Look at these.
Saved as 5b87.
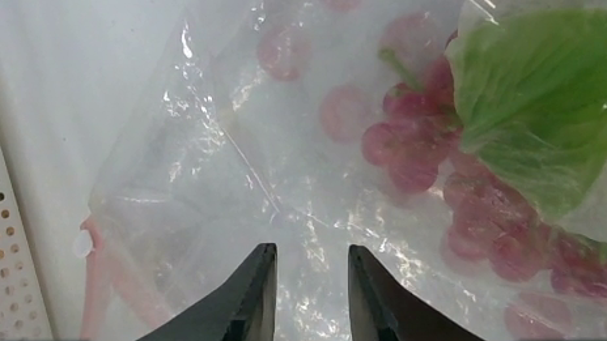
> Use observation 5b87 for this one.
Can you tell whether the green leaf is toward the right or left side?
right
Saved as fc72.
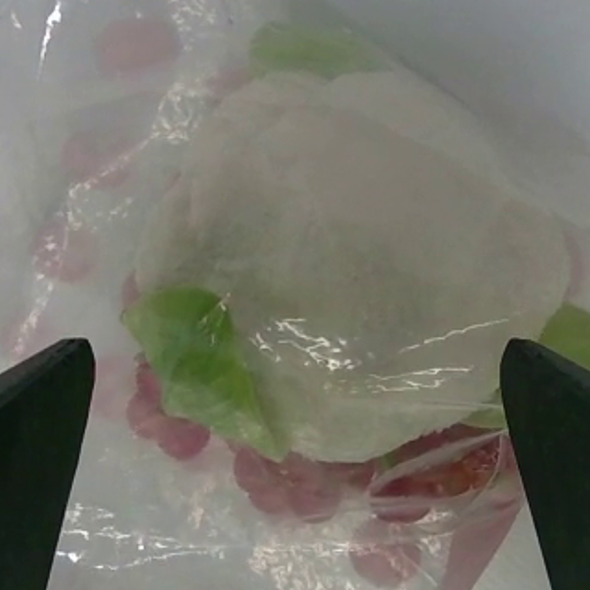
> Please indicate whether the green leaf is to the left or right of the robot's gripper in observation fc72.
left
